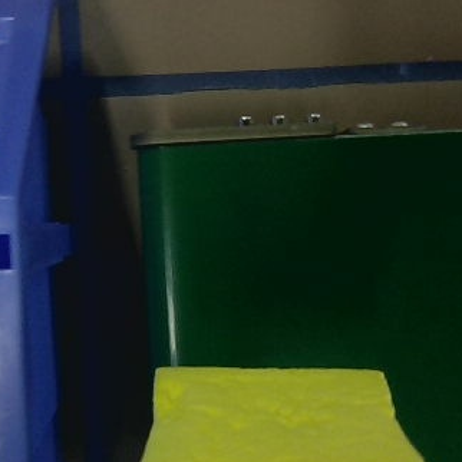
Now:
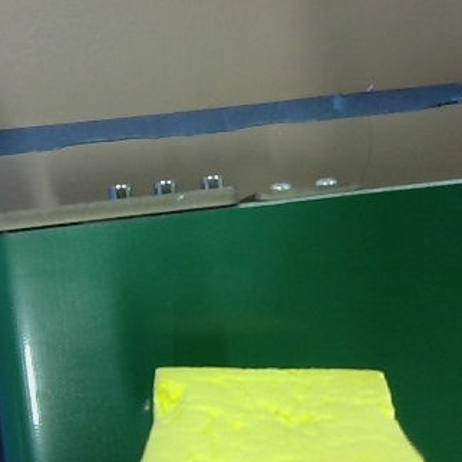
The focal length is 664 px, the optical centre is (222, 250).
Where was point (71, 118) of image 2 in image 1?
[190, 69]
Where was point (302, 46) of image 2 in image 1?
[377, 22]
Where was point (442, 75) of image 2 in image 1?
out of view
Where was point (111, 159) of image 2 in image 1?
[219, 104]
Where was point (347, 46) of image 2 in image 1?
[414, 24]
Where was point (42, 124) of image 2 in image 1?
[167, 72]
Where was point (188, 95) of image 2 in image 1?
[284, 56]
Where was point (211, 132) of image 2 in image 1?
[300, 87]
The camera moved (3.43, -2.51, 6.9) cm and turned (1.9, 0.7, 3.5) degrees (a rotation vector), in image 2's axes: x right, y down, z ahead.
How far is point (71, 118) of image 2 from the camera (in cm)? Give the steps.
Same point in image 1: (190, 69)
Lens distortion: small
Corrected for the turn = (190, 69) rotated by (-1.9, -0.7, -3.5) degrees = (172, 95)
Disparity in x = 172 - 71 = 101 px
Pixels from centre = 172 - 222 = -50 px
Depth = (focal length * move right - pixels from centre * move ahead) / disparity = (664 * 3.43 - (-50) * 6.9) / 101 = (2277.52 - (-345)) / 101 = 2622.52 / 101 = 26.0 cm
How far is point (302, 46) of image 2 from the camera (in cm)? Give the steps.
Same point in image 1: (377, 22)
Lens distortion: small
Corrected for the turn = (377, 22) rotated by (-1.9, -0.7, -3.5) degrees = (354, 38)
Disparity in x = 354 - 302 = 52 px
Pixels from centre = 354 - 222 = 132 px
Depth = (focal length * move right - pixels from centre * move ahead) / disparity = (664 * 3.43 - 132 * 6.9) / 52 = (2277.52 - 910.8) / 52 = 1366.72 / 52 = 26.3 cm
